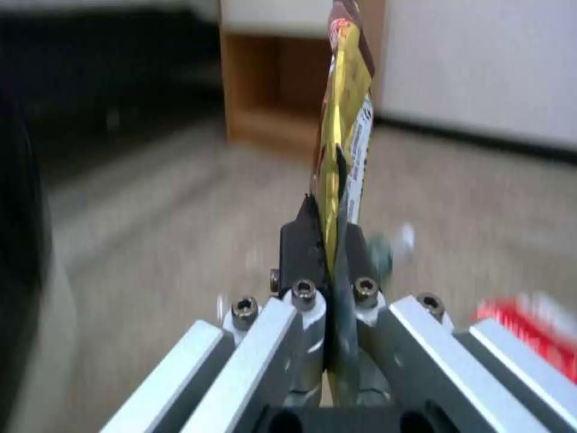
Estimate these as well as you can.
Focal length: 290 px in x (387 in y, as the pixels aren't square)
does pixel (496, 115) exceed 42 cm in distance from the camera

Yes

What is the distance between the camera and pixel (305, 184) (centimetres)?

81.8 cm or so.

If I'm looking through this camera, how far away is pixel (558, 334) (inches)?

Roughly 15.2 in from the viewpoint.

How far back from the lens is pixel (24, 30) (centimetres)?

Roughly 55.5 cm from the viewpoint.

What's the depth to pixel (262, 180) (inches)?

About 33.0 in from the camera.

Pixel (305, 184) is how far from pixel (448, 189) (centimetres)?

Straight line: 39.1 cm.

